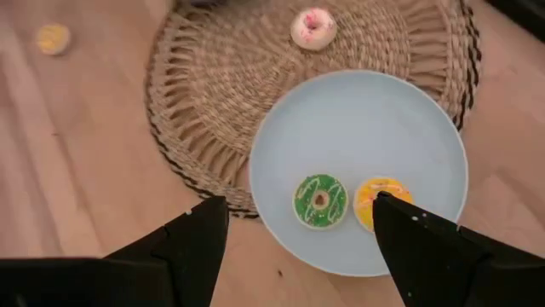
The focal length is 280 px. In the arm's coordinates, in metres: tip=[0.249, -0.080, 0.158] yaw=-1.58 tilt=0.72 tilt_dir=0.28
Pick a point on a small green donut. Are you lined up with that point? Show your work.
Small green donut: pixel (319, 202)
Where the gripper would land, going straight down: (324, 226)
Gap right in the picture ≈ -0.003 m
Gap up in the picture ≈ 0.020 m
Picture right, in the arm's axes = (cos(yaw), sin(yaw)) = (cos(-1.58), sin(-1.58)) = (-0.009, -1.000)
Picture up, in the arm's axes = (-sin(yaw), cos(yaw)) = (1.000, -0.009)
Move = gap right × picture right + gap up × picture up = -0.003 × (-0.009, -1.000) + 0.020 × (1.000, -0.009) = (0.020, 0.003) m
New position = tip + move = (0.249, -0.080) + (0.020, 0.003) = (0.269, -0.077) m
Distance to move = √(0.020² + 0.003²) = 0.02022 m
Lined up (within 0.02 m)? 0.02022 ≥ 0.02, so no
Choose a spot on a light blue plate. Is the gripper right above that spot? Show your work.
Light blue plate: pixel (358, 119)
Where the gripper would land, going straight down: (324, 226)
Gap right in the picture ≈ 0.037 m
Gap up in the picture ≈ 0.101 m
Picture right, in the arm's axes = (cos(yaw), sin(yaw)) = (cos(-1.58), sin(-1.58)) = (-0.009, -1.000)
Picture up, in the arm's axes = (-sin(yaw), cos(yaw)) = (1.000, -0.009)
Move = gap right × picture right + gap up × picture up = 0.037 × (-0.009, -1.000) + 0.101 × (1.000, -0.009) = (0.101, -0.038) m
New position = tip + move = (0.249, -0.080) + (0.101, -0.038) = (0.350, -0.118) m
Distance to move = √(0.101² + (-0.038)²) = 0.108 m
Lined up (within 0.02 m)? 0.108 ≥ 0.02, so no
